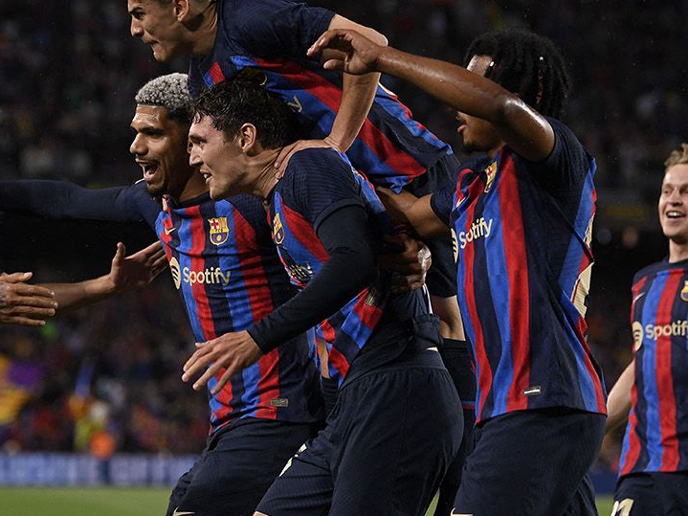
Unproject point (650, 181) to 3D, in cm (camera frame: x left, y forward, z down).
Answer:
(-624, 5548, -156)

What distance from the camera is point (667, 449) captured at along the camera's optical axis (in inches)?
473

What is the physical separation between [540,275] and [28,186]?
496 cm

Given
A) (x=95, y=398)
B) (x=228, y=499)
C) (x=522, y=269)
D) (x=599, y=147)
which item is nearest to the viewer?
(x=522, y=269)

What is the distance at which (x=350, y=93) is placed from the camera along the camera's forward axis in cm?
1065

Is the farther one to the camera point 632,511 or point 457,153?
point 457,153

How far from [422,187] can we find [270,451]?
1529 mm

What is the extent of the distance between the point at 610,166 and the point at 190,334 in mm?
10286

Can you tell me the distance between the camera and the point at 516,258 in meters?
8.62

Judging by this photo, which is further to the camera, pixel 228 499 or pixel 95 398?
pixel 95 398

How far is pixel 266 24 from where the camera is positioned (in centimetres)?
1113

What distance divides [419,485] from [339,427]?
0.40 metres

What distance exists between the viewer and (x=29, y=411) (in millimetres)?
46047

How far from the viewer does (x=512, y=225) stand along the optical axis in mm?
8685

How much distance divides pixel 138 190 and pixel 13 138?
42.1m

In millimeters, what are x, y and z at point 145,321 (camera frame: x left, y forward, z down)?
(3971, 54200, 1267)

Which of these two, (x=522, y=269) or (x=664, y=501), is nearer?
(x=522, y=269)

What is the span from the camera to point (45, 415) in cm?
4600

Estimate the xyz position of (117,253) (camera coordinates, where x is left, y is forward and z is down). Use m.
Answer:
(1.00, 11.96, -0.02)

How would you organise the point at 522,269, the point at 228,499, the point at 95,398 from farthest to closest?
the point at 95,398 > the point at 228,499 > the point at 522,269

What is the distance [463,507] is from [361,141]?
10.9 feet

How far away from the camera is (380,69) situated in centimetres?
880

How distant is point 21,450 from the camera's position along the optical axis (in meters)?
44.9
